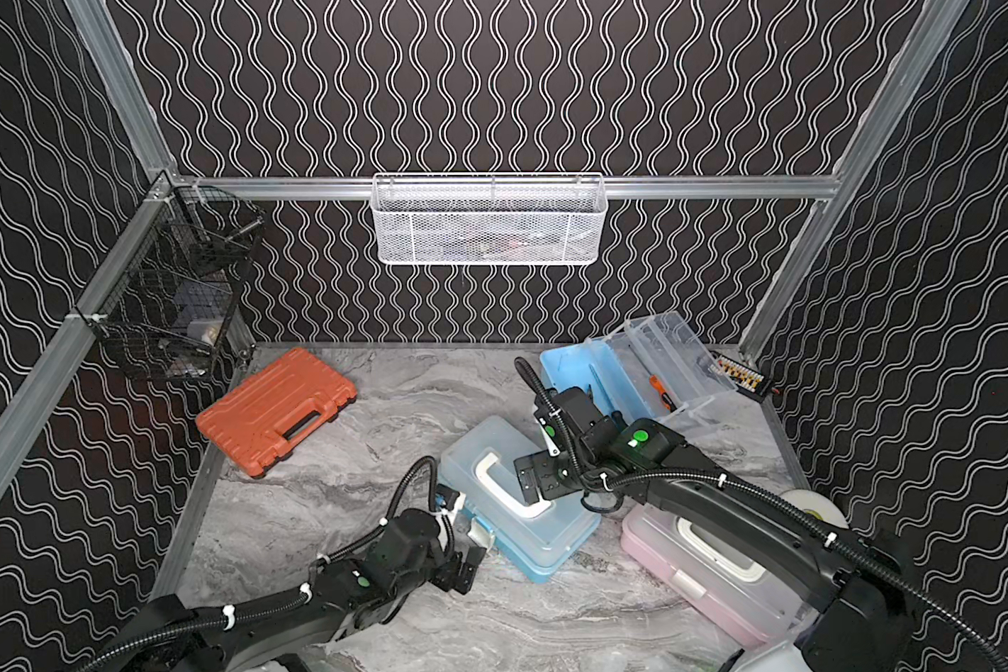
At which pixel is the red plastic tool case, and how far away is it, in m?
(273, 414), 1.040 m
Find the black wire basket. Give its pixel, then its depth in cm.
(178, 324), 86.1 cm
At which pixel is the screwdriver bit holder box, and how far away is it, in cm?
(736, 373), 115.1 cm
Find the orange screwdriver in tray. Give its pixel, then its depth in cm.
(657, 383), 102.8 cm
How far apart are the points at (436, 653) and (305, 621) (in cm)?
33.9
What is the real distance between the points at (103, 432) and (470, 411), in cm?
63.8
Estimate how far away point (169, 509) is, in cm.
98.0
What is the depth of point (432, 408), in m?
1.11
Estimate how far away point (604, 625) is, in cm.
84.6
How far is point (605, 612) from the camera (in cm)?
85.6
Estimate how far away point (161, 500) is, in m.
0.95
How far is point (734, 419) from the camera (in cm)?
109.2
